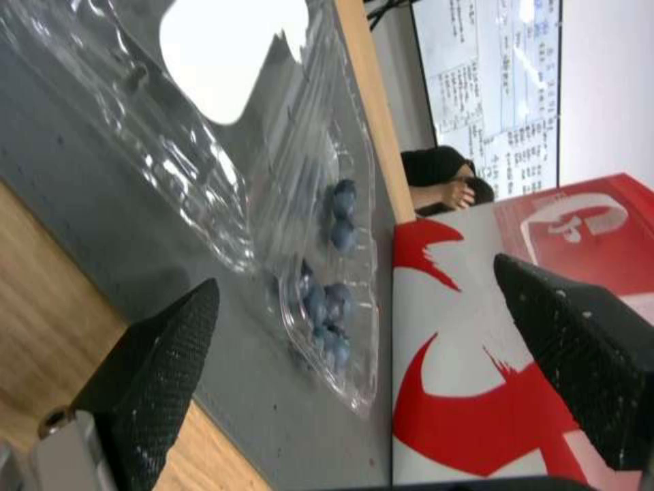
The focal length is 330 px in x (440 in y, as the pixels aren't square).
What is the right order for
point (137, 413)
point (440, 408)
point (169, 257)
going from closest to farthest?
point (137, 413), point (169, 257), point (440, 408)

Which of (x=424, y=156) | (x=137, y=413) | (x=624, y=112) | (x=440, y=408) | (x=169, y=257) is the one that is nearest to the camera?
(x=137, y=413)

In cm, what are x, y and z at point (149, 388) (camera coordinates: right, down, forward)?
(-3.8, 2.3, 7.1)

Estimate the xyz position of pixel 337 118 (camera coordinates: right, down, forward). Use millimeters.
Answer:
(11, -92, 318)

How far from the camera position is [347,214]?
0.264 metres

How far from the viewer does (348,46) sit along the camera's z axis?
1.413ft

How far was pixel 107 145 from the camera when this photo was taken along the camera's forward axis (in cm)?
10.0

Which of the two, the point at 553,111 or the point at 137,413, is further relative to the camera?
the point at 553,111

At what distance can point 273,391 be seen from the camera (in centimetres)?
15.7

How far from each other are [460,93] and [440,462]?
98.56 inches

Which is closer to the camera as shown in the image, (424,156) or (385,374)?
(385,374)

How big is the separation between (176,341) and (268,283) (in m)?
0.084

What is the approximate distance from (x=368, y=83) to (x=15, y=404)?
52.5cm

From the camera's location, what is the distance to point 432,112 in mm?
2543

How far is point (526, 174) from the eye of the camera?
8.782ft

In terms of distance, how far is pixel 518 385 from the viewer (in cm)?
29.8

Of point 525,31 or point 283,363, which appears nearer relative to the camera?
point 283,363

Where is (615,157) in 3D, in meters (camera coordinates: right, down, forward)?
(2.235, -0.518, 2.534)

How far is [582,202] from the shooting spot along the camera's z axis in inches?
13.81

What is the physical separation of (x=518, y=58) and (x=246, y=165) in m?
2.641

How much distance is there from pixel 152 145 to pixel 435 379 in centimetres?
30.7

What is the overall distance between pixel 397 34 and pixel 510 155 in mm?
1143

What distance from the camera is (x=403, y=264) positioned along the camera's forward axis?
1.472ft
